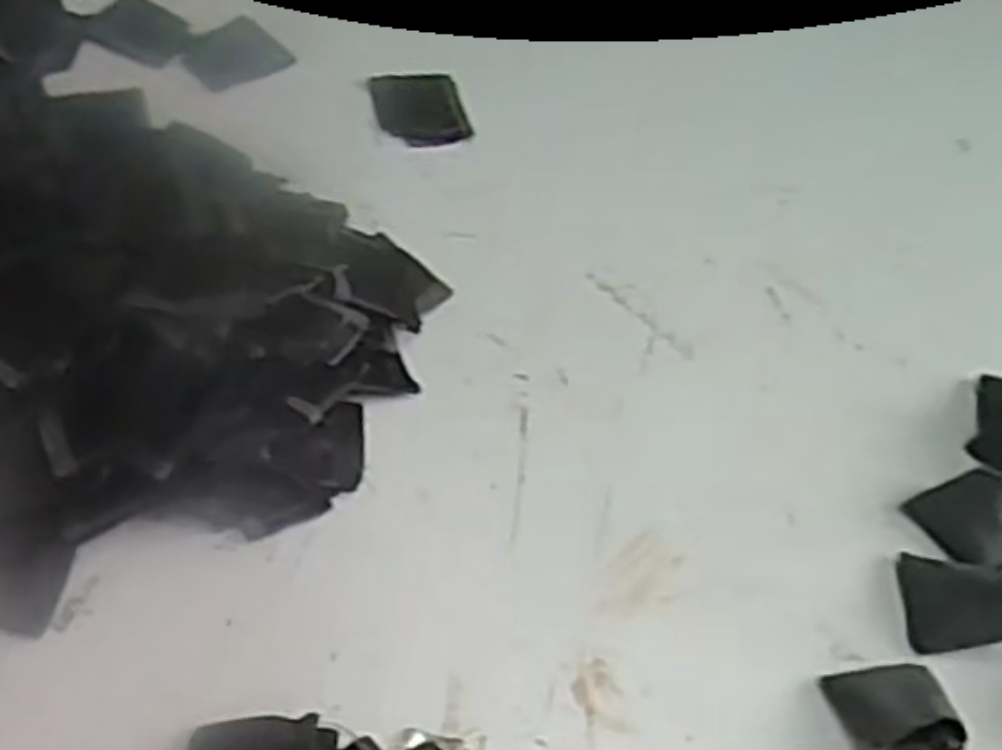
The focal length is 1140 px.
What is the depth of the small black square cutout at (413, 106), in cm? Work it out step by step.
Opposite edges: (372, 110), (465, 110)
True size ≈ 5.0 cm
Size in pixels = 465 - 372 = 93 px
Distance = focal length * true size / size in pixels = 1140 * 5.0 / 93 = 61.3 cm
